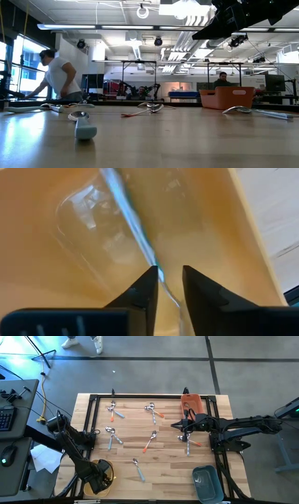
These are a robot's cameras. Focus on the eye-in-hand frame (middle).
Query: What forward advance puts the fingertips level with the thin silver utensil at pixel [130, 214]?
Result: 0.033 metres
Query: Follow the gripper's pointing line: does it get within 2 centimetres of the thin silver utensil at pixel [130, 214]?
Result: nope
